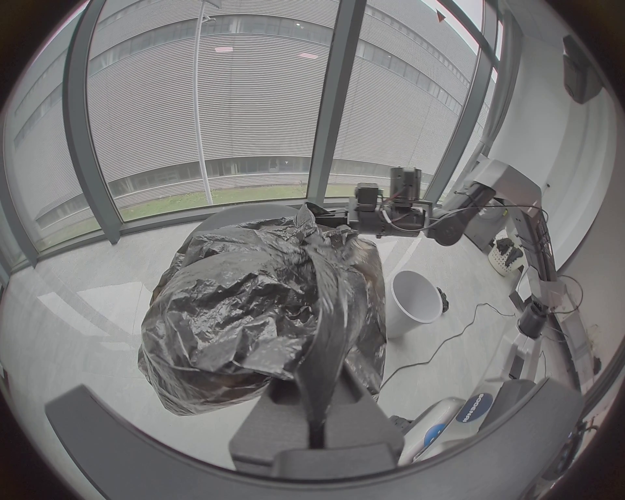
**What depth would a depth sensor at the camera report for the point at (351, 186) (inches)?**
47.7 inches

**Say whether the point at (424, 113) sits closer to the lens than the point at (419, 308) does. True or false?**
False

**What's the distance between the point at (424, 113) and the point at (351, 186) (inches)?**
33.4 inches

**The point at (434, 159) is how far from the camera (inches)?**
49.1 inches

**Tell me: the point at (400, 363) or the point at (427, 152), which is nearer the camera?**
The point at (400, 363)

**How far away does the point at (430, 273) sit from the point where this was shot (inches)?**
37.1 inches

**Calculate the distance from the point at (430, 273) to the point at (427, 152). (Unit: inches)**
42.2 inches

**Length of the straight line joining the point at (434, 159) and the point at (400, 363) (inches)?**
65.8 inches

